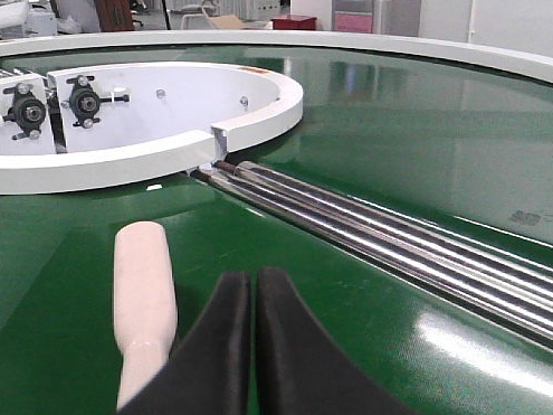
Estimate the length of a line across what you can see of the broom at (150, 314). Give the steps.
True span ≈ 3.9 cm
Endpoints: (113, 316), (177, 313)
Span in the image = √((177 − 113)² + (316 − 313)²) = 64 px
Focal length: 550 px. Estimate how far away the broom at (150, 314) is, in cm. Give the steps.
Depth = focal length × true span / span in the image = 550 × 3.9 / 64 = 33.5 cm
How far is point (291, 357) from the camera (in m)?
0.082
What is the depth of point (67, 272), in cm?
47.5
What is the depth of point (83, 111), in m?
1.119
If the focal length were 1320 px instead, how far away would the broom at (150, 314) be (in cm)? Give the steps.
Depth = focal length × true span / span in the image = 1320 × 3.9 / 64 = 80.4 cm
